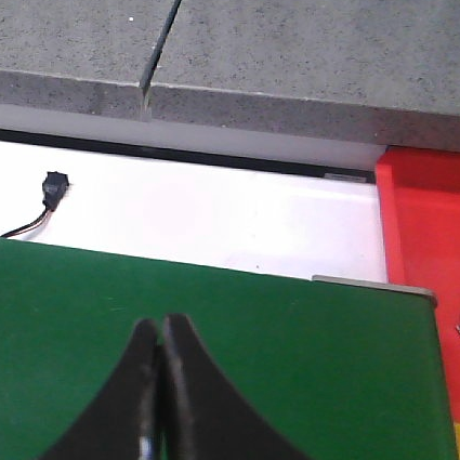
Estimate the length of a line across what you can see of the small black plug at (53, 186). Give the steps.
Real size ≈ 3.7 cm
Opposite edges: (45, 207), (60, 173)
Apparent size = √((60 − 45)² + (207 − 173)²) = 37 px
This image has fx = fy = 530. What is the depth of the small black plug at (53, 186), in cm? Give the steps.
Depth = focal length × real size ÷ apparent size = 530 × 3.7 ÷ 37 = 53.0 cm
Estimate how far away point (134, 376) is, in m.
0.087
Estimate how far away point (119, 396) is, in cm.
8.1
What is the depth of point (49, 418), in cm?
30.1
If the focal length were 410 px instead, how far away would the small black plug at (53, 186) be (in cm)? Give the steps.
Depth = focal length × real size ÷ apparent size = 410 × 3.7 ÷ 37 = 41.0 cm
